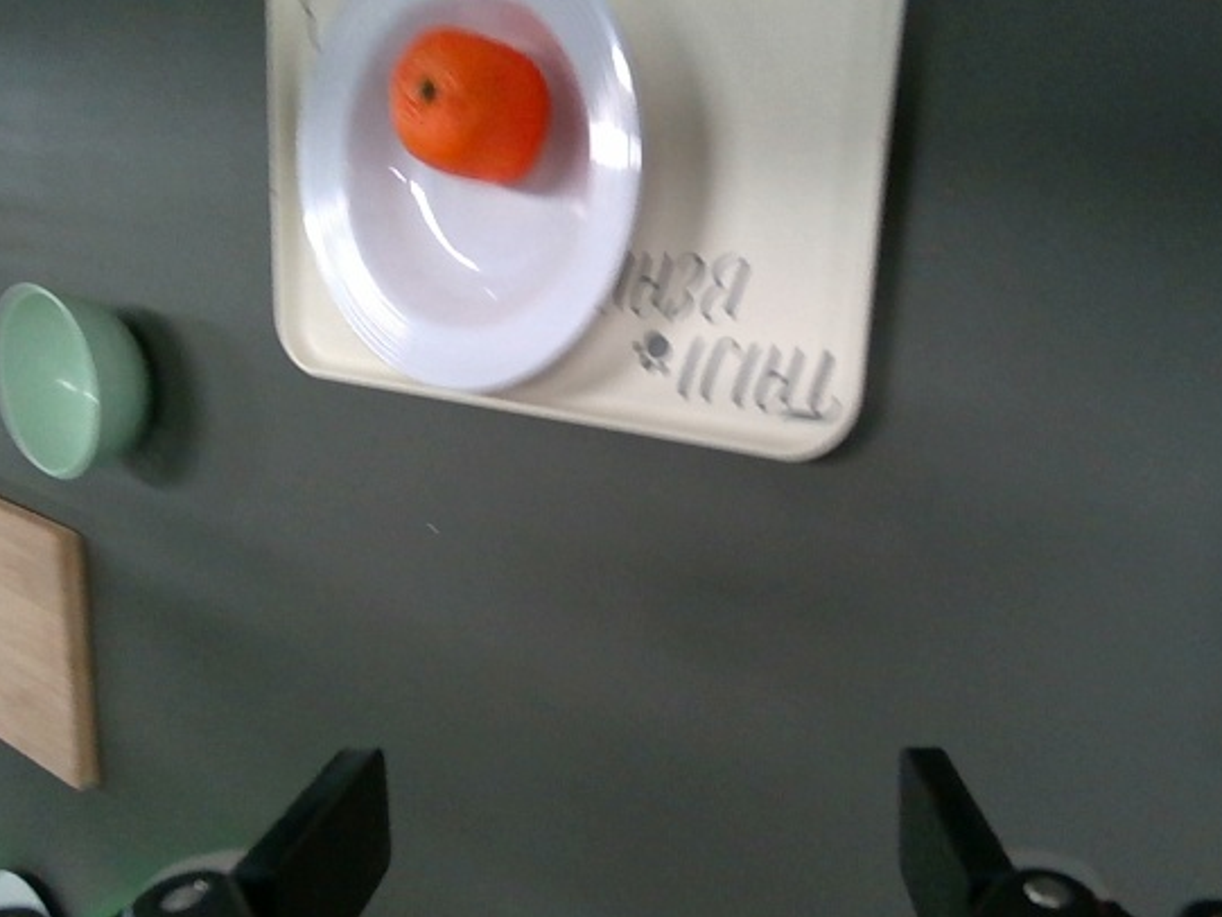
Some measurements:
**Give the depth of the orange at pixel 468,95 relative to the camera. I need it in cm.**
38.7

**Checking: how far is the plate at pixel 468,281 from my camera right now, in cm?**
47.6

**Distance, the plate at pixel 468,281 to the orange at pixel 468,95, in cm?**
11.1

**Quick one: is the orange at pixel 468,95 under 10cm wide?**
yes

